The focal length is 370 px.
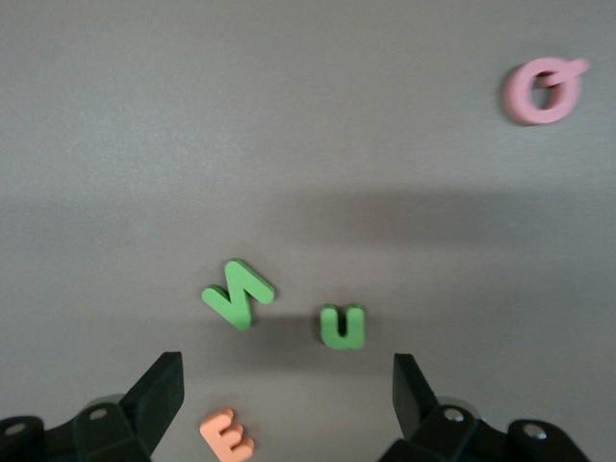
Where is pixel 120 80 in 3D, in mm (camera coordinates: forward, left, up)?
(197, 101, 83)

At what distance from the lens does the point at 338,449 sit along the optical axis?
227 mm

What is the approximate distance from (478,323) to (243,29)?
207 millimetres

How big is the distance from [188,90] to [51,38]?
76 millimetres

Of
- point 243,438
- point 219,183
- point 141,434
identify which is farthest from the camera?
point 243,438

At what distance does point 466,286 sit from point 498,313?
25mm

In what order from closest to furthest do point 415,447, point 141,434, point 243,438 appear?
point 415,447 → point 141,434 → point 243,438

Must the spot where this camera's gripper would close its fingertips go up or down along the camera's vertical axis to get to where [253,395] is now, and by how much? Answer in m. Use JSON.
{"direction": "down", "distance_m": 0.034}

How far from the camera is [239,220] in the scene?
0.208 metres

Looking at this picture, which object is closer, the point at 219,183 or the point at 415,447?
the point at 415,447

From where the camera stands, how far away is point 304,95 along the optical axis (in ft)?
0.647

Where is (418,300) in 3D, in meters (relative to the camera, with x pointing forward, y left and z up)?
(0.213, -0.061, -0.038)

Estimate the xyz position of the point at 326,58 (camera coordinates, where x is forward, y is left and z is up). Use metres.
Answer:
(0.194, -0.008, 0.092)

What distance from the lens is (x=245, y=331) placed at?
21.7 centimetres

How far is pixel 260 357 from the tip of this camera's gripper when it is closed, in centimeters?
5.9

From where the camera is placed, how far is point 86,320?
0.714 ft

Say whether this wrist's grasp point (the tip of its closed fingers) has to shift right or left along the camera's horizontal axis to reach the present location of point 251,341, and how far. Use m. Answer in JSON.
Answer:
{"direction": "left", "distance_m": 0.024}

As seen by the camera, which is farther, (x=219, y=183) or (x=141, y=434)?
(x=219, y=183)

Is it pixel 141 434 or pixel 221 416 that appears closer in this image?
pixel 141 434

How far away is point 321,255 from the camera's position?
0.210 m

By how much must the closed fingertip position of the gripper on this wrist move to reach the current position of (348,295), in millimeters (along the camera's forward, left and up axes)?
(49, -32, 28)

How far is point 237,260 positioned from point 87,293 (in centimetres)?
9.2

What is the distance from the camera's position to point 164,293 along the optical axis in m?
0.214

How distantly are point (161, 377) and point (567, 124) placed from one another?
0.750ft

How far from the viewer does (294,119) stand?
0.653ft

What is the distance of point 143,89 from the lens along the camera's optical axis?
198mm
